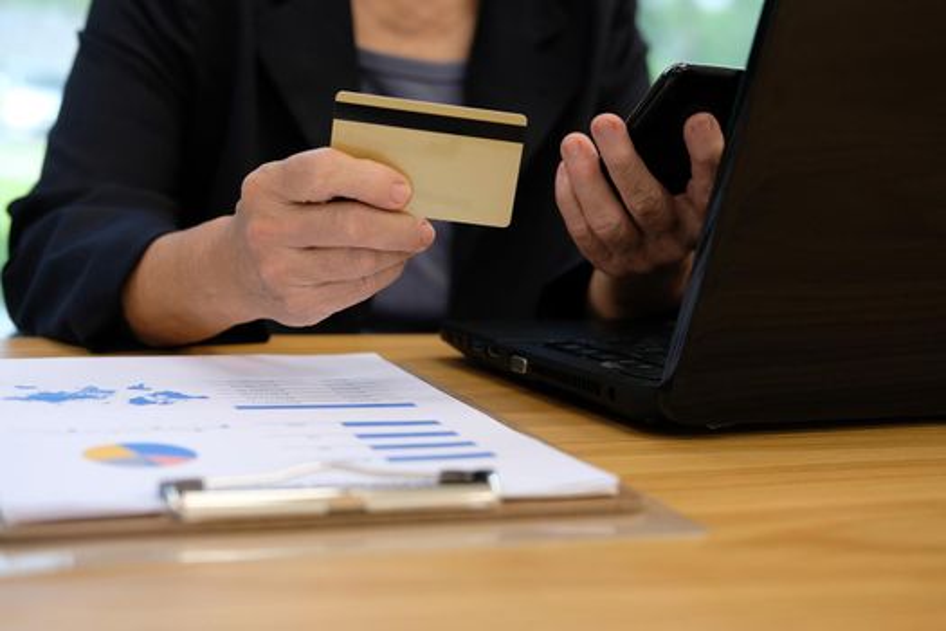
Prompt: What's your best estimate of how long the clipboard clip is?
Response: The longest measurement of the clipboard clip is around 0.116 metres.

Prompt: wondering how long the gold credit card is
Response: Based on the photo, the length of the gold credit card is estimated at 0.083 metres.

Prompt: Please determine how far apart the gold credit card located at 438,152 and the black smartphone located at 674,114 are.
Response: The gold credit card located at 438,152 and the black smartphone located at 674,114 are 0.162 metres apart.

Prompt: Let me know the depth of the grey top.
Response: The grey top lies at roughly 1.280 metres from the camera.

